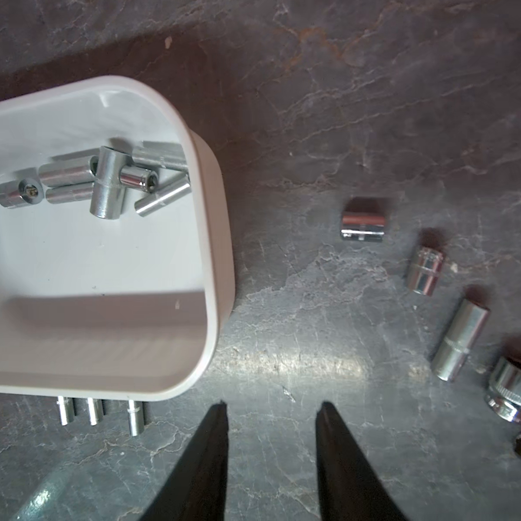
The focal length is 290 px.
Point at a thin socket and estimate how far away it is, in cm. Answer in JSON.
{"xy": [470, 317], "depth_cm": 17.2}
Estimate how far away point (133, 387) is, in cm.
17.0
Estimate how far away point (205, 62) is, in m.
0.20
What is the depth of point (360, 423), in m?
0.21
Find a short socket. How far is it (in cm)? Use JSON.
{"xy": [520, 384], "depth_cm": 16.3}
